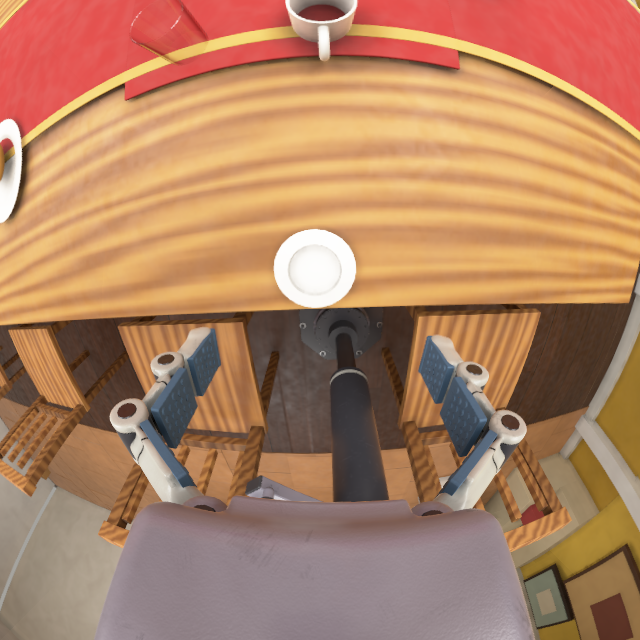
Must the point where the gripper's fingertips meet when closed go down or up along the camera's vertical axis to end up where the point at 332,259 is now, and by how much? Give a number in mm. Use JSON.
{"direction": "up", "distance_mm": 91}

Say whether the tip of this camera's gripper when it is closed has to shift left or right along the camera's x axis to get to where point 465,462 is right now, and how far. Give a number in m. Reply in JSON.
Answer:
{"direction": "right", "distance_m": 0.042}

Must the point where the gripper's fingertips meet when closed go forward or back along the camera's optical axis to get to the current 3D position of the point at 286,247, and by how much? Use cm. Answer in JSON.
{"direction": "forward", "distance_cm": 19.3}

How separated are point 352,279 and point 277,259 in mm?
98

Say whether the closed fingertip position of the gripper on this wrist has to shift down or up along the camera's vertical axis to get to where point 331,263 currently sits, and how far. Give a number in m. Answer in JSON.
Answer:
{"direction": "up", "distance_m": 0.086}

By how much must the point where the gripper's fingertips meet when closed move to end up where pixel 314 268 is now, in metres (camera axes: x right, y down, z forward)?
(-0.007, -0.080, 0.208)

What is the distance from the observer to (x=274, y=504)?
0.157 feet

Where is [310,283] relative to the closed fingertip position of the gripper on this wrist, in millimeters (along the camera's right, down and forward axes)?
(-13, -62, 218)

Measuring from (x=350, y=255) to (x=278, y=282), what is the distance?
0.322 ft

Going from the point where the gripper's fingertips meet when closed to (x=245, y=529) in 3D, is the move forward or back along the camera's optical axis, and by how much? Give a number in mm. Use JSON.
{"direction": "back", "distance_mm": 101}

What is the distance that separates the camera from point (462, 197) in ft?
0.988

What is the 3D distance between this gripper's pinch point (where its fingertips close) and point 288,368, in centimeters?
123.6

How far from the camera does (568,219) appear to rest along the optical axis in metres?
0.297

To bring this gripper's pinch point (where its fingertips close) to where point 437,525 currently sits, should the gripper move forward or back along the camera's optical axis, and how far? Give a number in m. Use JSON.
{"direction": "back", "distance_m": 0.100}

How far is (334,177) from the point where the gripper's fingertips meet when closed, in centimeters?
24.3

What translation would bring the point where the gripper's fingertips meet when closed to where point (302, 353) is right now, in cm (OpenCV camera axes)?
(-8.3, 14.3, 116.5)

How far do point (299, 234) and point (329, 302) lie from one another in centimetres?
9.7

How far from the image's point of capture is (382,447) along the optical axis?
1635 mm

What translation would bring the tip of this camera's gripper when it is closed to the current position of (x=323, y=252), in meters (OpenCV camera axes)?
(0.004, -0.099, 0.199)

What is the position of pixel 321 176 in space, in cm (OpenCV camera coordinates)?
(0.2, -16.9, 29.7)
